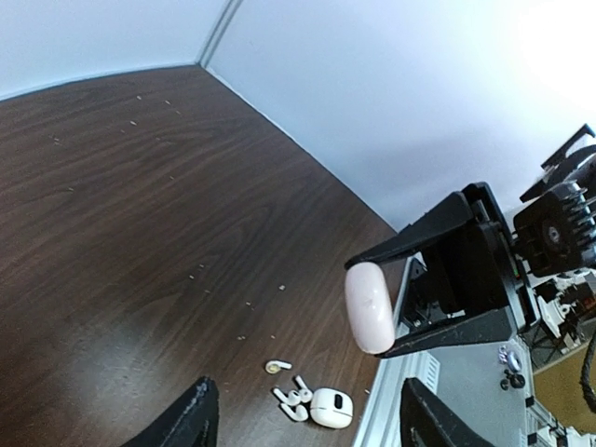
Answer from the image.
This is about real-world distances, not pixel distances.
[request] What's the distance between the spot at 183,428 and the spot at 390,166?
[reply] ~712mm
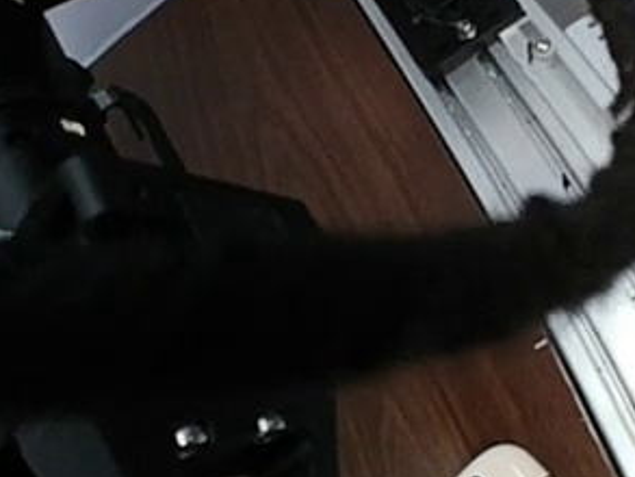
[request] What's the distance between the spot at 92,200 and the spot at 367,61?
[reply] ~358mm
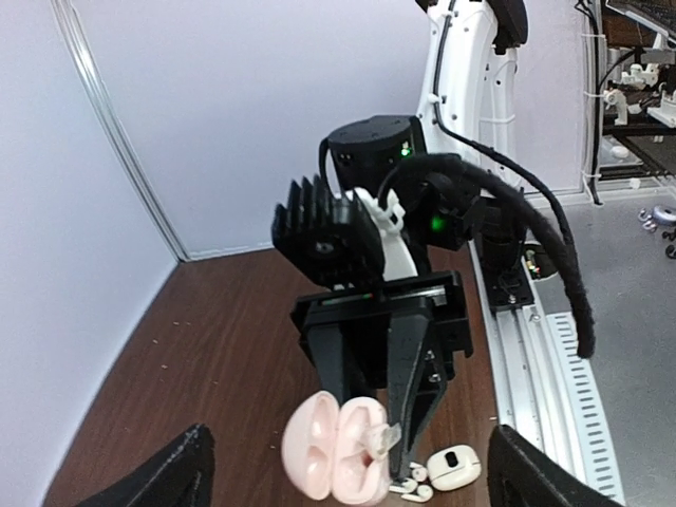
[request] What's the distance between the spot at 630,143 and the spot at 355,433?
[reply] ~1090mm
